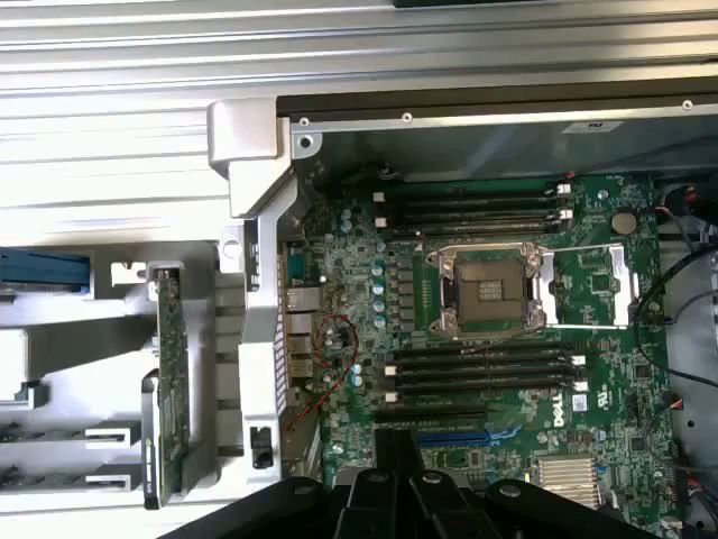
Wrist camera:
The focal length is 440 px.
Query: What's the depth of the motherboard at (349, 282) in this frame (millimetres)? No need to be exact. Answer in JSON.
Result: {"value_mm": 363}
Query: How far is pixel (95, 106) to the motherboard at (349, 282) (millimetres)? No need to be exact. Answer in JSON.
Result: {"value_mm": 279}
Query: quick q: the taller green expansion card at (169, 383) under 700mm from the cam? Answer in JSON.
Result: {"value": true}
